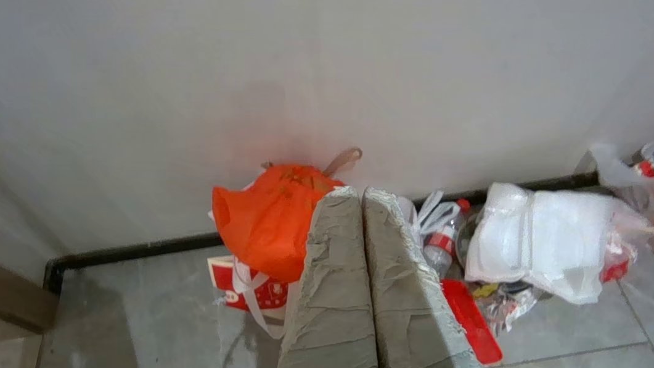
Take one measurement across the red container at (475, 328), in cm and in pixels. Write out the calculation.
Physical size ≈ 16.9 cm
Endpoints: (449, 279), (493, 362)
Apparent size = sqrt((493 - 449)^2 + (362 - 279)^2) = 94 px
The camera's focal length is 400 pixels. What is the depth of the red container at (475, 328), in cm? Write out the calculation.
Depth = focal length * physical size / apparent size = 400 * 16.9 / 94 = 71.9 cm
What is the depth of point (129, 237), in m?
0.87
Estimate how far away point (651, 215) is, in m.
0.82
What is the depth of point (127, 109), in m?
0.57
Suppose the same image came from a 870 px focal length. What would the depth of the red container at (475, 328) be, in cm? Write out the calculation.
Depth = focal length * physical size / apparent size = 870 * 16.9 / 94 = 156.4 cm
